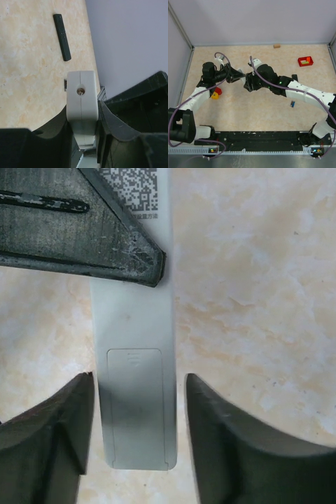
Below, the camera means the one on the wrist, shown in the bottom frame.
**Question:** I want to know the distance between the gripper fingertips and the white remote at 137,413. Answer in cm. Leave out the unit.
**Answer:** 1.7

